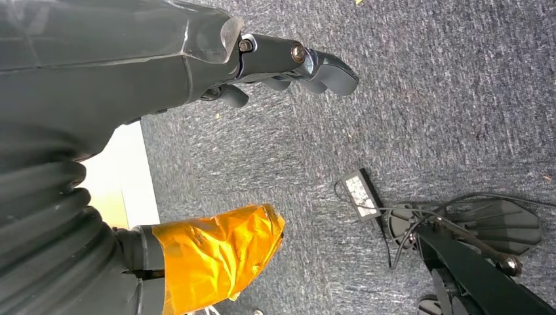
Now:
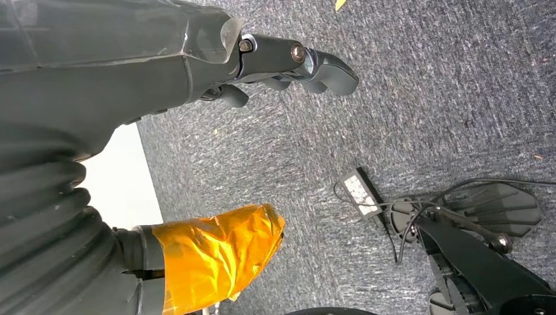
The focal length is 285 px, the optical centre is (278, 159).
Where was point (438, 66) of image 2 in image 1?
[456, 74]
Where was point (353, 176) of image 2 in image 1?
[355, 177]
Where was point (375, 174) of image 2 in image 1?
[377, 176]
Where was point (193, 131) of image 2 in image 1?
[194, 113]
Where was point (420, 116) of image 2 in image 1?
[431, 123]
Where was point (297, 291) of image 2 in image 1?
[286, 283]
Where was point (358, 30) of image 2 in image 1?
[378, 27]
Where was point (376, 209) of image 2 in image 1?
[375, 212]
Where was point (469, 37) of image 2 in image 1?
[493, 48]
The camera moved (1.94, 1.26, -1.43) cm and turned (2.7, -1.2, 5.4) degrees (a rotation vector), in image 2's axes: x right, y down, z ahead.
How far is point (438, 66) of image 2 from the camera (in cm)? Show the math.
Match in image 1: (456, 74)
Lens distortion: small
Without the rotation = (456, 74) rotated by (-2.7, 1.2, -5.4) degrees = (454, 71)
Shift in x = 454 - 438 = 16 px
Pixels from centre = 454 - 278 = 176 px
Depth = (focal length × move right - pixels from centre × move ahead) / shift = (285 × 1.94 - 176 × (-1.43)) / 16 = (552.9 - (-251.68)) / 16 = 804.58 / 16 = 50.3 cm
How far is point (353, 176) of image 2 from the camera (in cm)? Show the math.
Match in image 1: (355, 177)
Lens distortion: small
Without the rotation = (355, 177) rotated by (-2.7, 1.2, -5.4) degrees = (364, 183)
Shift in x = 364 - 353 = 11 px
Pixels from centre = 364 - 278 = 86 px
Depth = (focal length × move right - pixels from centre × move ahead) / shift = (285 × 1.94 - 86 × (-1.43)) / 11 = (552.9 - (-122.98)) / 11 = 675.88 / 11 = 61.4 cm
